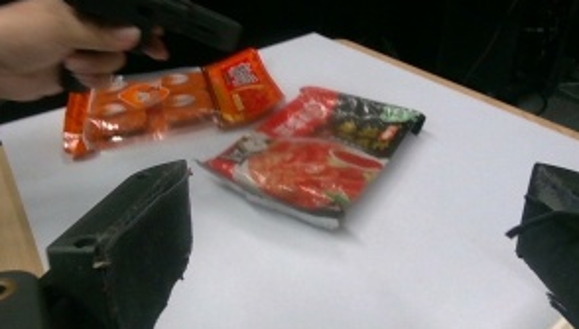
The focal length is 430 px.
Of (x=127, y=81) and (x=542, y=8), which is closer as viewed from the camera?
(x=127, y=81)

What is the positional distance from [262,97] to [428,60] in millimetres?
1262

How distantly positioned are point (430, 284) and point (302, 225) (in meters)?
0.116

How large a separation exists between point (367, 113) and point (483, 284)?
0.233 metres

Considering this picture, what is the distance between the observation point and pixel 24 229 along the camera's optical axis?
404 millimetres

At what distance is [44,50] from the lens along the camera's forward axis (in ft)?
1.075

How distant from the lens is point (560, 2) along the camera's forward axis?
1.702 metres

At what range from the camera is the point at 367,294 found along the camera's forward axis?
308 millimetres

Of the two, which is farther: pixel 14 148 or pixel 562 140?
pixel 14 148

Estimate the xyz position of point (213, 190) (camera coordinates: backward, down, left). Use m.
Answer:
(-0.421, 0.025, 0.073)

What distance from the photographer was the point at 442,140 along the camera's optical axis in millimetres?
462

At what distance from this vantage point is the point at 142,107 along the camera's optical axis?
1.731ft

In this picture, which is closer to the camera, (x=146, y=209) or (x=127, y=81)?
(x=146, y=209)

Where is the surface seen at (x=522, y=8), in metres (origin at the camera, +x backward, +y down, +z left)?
(-1.450, -0.544, -0.816)

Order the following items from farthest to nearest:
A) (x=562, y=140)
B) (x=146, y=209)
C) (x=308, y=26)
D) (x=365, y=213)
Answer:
1. (x=308, y=26)
2. (x=562, y=140)
3. (x=365, y=213)
4. (x=146, y=209)

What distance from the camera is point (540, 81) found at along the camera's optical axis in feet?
5.674

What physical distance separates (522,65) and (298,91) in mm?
1458

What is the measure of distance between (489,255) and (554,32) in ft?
5.444

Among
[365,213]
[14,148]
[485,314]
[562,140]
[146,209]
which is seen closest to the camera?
[146,209]

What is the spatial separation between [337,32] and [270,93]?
4.188ft

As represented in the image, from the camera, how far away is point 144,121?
0.510 m

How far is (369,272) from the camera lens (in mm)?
324

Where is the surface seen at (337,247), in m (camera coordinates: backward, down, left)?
(-0.348, 0.068, -0.040)
